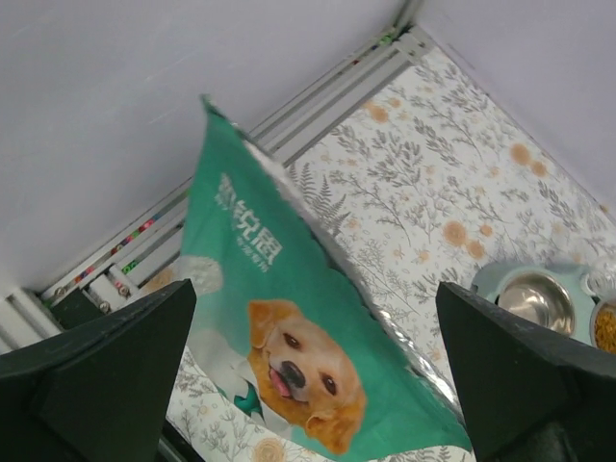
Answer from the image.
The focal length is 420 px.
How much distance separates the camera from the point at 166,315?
4.8 inches
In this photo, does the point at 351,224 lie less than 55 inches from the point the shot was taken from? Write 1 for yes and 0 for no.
1
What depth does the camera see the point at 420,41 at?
28.6 inches
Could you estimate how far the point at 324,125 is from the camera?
25.2 inches
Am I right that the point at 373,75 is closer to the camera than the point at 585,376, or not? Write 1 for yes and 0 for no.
0
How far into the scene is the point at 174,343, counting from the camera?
5.0 inches
